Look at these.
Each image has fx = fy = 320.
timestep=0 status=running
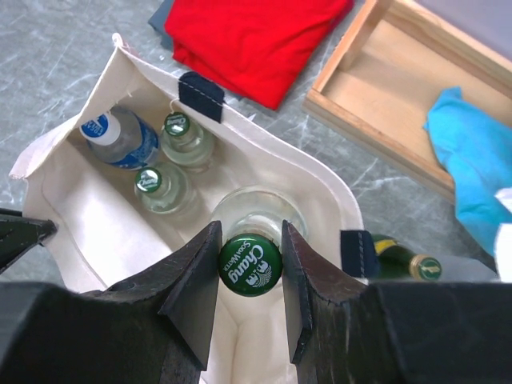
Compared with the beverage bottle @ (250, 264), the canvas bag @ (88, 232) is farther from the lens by 16.4 cm.
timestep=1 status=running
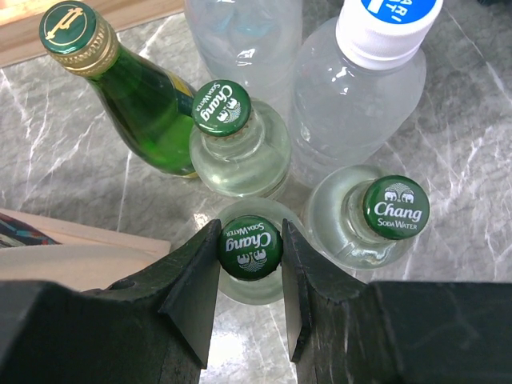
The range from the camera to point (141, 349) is 6.0 cm.
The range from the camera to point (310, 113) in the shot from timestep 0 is 51.0 cm.
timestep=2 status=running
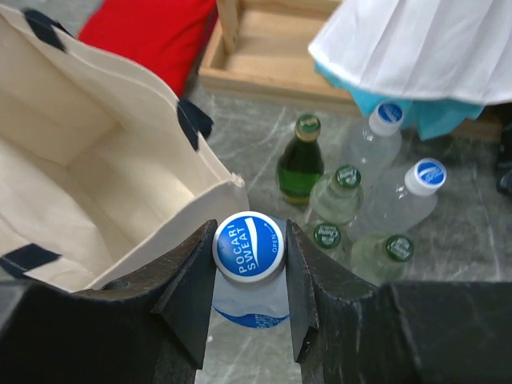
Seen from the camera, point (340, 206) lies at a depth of 36.8 cm.
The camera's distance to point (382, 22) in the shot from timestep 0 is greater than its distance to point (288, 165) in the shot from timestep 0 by 27.5 cm.
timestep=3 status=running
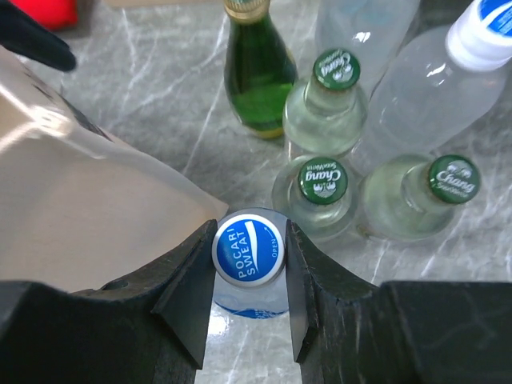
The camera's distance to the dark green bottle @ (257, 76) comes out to 23.7 cm.
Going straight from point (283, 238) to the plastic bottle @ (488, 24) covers 12.7 cm.
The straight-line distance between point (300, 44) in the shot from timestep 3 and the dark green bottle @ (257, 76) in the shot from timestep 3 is 16.4 cm.
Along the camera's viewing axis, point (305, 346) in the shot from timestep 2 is 7.7 cm out.
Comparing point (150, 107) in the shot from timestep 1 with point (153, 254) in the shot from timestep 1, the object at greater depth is point (153, 254) in the shot from timestep 1.
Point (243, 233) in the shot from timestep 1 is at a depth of 12.7 cm.
